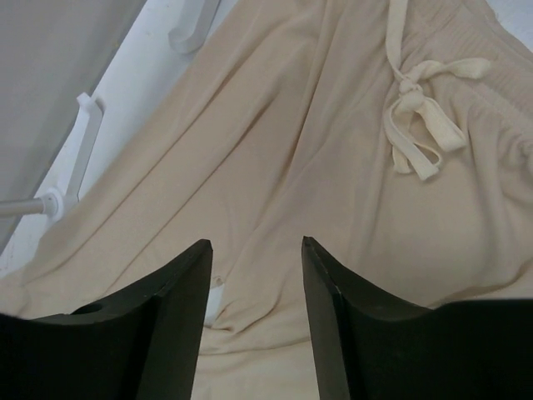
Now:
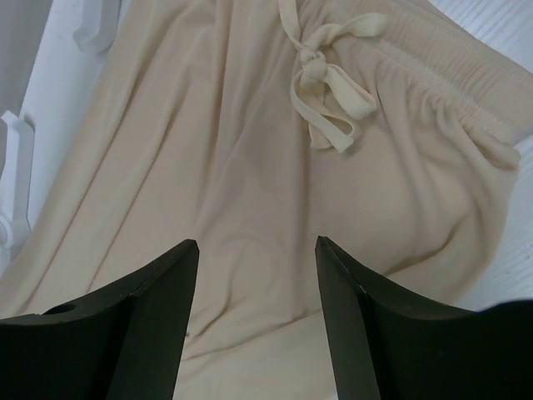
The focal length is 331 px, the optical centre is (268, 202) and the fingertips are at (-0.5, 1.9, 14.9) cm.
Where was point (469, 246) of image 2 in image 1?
out of view
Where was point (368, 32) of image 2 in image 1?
[470, 74]
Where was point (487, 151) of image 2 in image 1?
out of view
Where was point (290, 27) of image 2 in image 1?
[393, 57]
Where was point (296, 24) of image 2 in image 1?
[398, 55]
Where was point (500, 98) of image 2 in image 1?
out of view
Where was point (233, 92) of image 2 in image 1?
[322, 105]
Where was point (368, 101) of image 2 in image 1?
[459, 136]
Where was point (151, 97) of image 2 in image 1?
[235, 97]
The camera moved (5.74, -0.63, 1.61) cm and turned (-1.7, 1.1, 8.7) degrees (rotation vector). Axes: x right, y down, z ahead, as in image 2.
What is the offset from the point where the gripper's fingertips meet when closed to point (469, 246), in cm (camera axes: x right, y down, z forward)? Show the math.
Same point in image 1: out of view, so can't triangulate
Depth by eye ≈ 21.2 cm
Right of the camera ≈ 13.1 cm
Down from the camera ≈ 2.8 cm
From the fingertips = (right, down, depth) - fingertips = (13.1, 2.8, 21.2) - (-0.5, 1.9, 14.9) = (13.6, 0.9, 6.3) cm
Between the fingers? no
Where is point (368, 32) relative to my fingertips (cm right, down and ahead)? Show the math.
Same point in image 1: (470, 74)
Lens distortion: small
Corrected for the turn = (470, 74) rotated by (1.7, -1.1, -8.7) degrees = (442, 35)
Disparity in x = 442 - 368 = 74 px
Pixels from centre = 442 - 268 = 174 px
Depth = (focal length × move right - pixels from centre × move ahead) / disparity = (331 × 5.74 - 174 × 1.61) / 74 = (1899.94 - 280.14) / 74 = 1619.8 / 74 = 21.9 cm
Right of the camera ≈ 6.7 cm
Down from the camera ≈ -11.4 cm
From the fingertips = (right, down, depth) - fingertips = (6.7, -11.4, 21.9) - (-0.5, 1.9, 14.9) = (7.2, -13.3, 7.0) cm
Between the fingers? no
